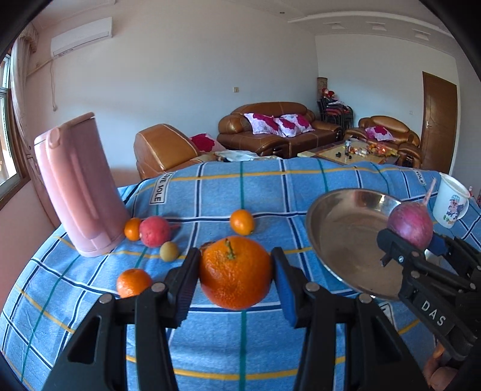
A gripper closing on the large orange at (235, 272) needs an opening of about 0.045 m.
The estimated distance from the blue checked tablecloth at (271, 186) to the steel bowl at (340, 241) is 0.151 m.
